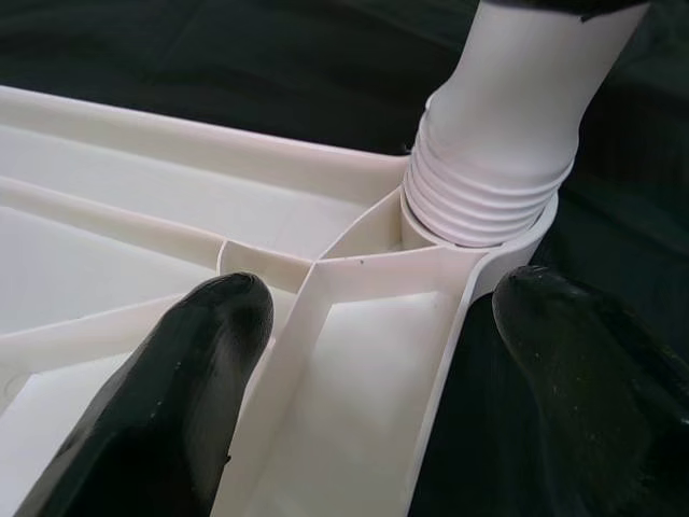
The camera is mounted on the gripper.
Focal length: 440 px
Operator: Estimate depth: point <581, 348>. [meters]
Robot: It's 0.070 m away.
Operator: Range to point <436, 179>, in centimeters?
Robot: It's roughly 12.3 cm from the lens.
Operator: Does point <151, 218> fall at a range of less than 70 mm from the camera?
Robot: Nope.
